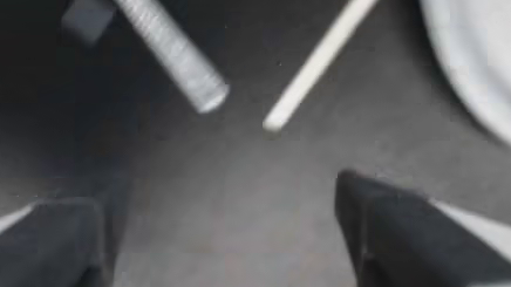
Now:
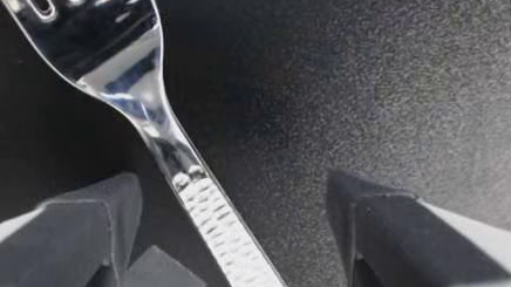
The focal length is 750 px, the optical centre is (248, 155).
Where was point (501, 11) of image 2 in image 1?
out of view
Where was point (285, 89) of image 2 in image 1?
out of view
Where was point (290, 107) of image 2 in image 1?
out of view
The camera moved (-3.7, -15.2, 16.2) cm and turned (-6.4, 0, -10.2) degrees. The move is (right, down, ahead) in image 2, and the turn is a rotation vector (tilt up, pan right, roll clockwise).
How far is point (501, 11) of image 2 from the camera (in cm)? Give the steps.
In image 1: out of view, so can't triangulate
Estimated depth ≈ 17.4 cm
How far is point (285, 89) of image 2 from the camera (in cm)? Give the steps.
In image 1: out of view, so can't triangulate
Estimated depth ≈ 16.9 cm
